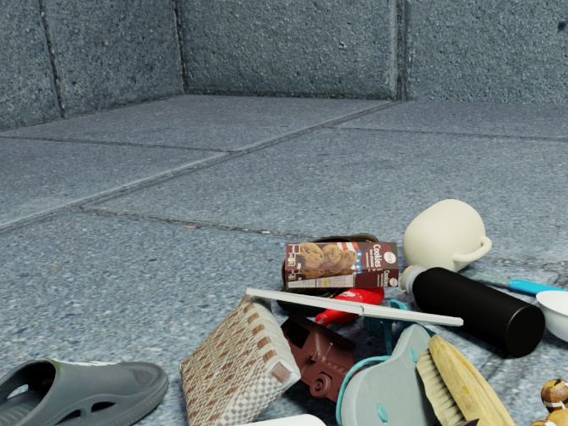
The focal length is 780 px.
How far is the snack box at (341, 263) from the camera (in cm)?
99.0
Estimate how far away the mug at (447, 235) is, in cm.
110.4
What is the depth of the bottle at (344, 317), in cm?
98.2
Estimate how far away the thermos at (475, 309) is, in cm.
94.9
